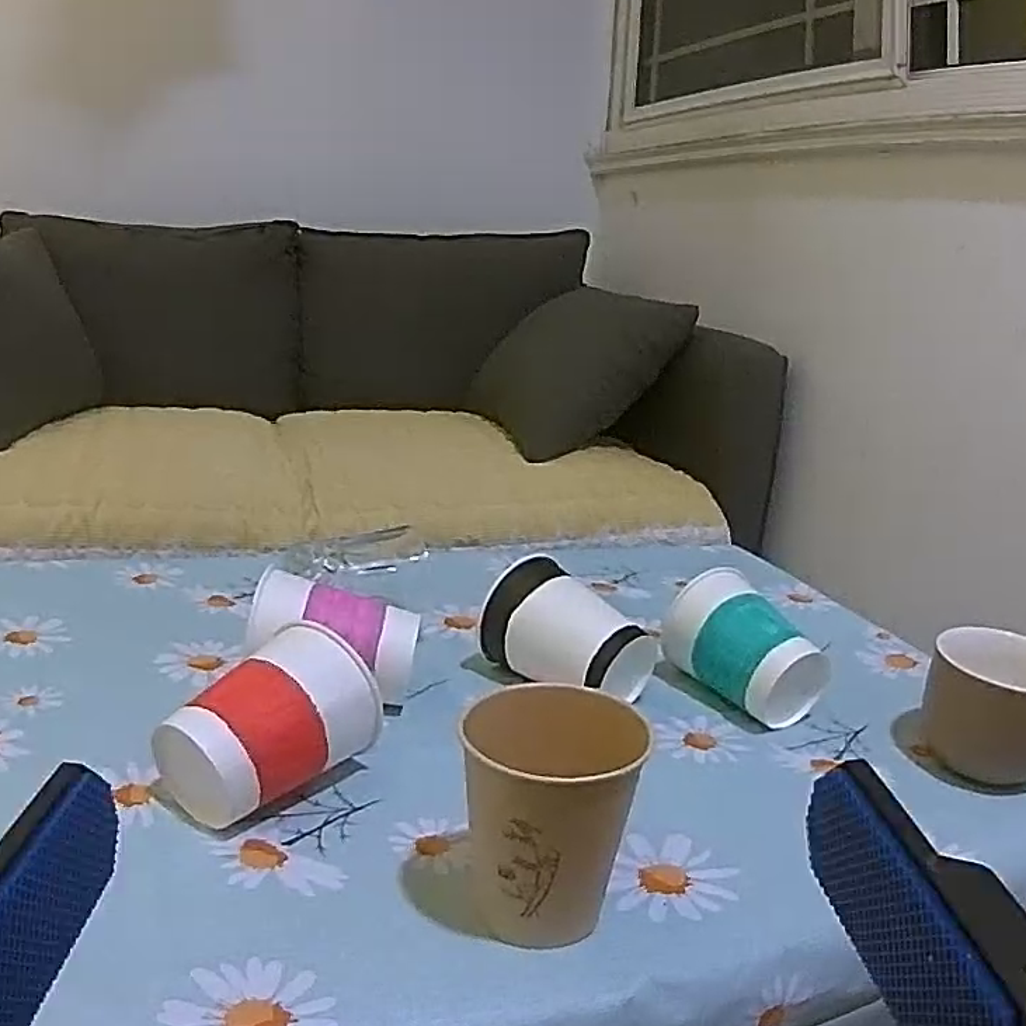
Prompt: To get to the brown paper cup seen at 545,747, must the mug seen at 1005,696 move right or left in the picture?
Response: left

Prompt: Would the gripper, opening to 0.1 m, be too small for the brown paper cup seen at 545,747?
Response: No

